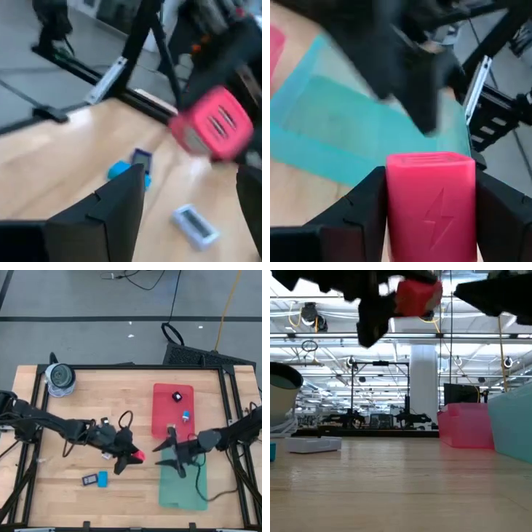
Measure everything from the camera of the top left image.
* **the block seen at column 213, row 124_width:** 1.7 inches.
